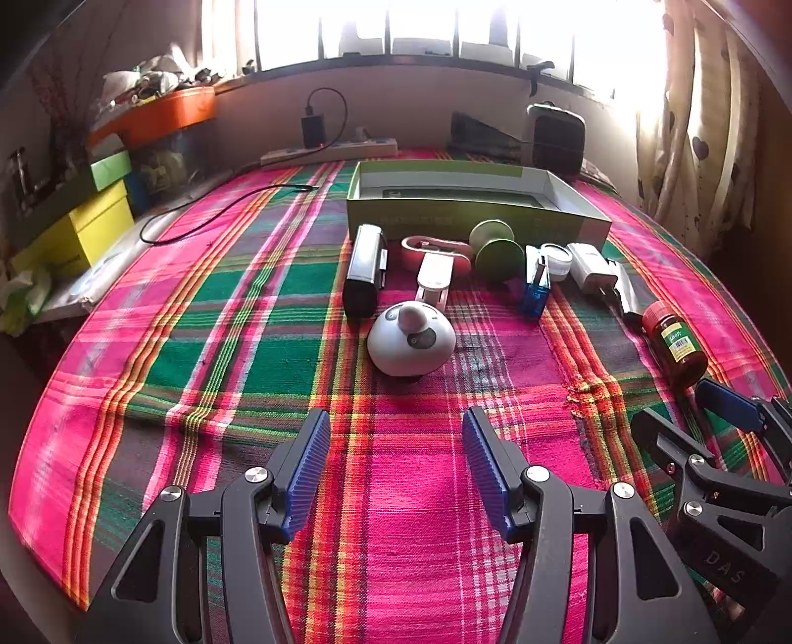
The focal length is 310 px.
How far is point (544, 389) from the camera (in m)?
0.136
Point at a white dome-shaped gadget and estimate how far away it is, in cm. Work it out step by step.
Location: (411, 338)
Edge pixels: (370, 357), (449, 322)
Span in the image = sqrt((449 - 370)^2 + (357 - 322)^2) = 86 px
Actual span: about 4.0 cm
Depth = focal length * actual span / span in the image = 310 * 4.0 / 86 = 14.4 cm
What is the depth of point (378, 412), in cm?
13.0
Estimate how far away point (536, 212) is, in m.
0.215
